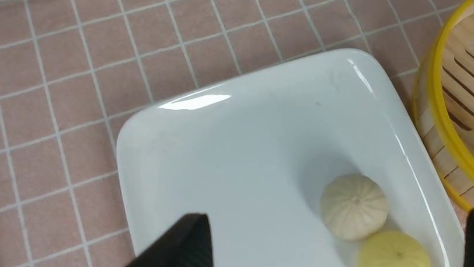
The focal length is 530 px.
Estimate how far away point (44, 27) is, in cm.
48.3
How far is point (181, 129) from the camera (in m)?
0.448
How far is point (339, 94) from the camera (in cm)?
47.2
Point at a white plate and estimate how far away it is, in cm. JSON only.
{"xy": [233, 152], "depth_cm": 44.7}
